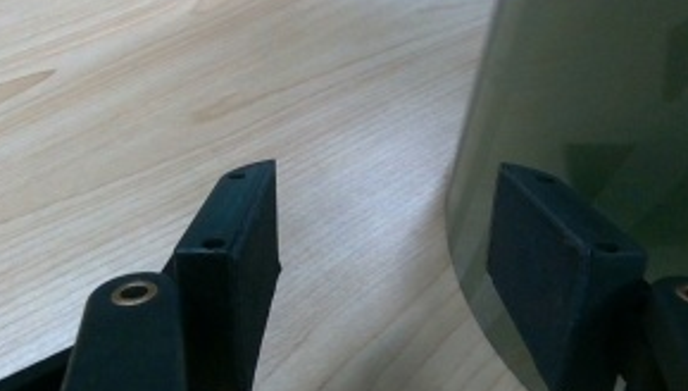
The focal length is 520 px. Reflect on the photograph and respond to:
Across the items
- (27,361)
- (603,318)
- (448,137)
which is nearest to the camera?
(603,318)

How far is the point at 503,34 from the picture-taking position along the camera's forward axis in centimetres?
10.9

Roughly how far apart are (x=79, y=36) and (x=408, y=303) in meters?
0.174

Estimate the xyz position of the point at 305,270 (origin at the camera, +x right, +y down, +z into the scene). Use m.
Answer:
(-0.012, 0.024, 0.168)

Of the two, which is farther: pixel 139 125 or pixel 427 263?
pixel 139 125

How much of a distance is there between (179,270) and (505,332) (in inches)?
4.26

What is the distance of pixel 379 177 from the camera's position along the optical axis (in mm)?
189

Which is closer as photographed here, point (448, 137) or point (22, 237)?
point (22, 237)

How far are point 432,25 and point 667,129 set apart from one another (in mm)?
155

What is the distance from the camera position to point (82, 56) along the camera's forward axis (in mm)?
210

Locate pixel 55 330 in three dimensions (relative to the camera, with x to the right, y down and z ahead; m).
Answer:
(-0.085, 0.040, 0.151)

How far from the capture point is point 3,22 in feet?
0.711

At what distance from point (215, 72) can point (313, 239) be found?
0.086m

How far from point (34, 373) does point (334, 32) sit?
0.192 metres

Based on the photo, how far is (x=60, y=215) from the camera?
0.171 metres

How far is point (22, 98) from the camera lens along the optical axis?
19.5 centimetres

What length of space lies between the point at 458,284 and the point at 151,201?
0.107 m

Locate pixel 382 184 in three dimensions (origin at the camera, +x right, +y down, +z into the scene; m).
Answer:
(0.014, -0.004, 0.188)

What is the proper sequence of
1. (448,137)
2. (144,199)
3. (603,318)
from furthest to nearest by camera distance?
(448,137)
(144,199)
(603,318)

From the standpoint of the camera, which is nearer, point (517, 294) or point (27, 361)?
point (517, 294)

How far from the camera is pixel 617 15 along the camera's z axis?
0.094m

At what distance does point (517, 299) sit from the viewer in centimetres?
9.4

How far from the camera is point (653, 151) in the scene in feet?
0.326
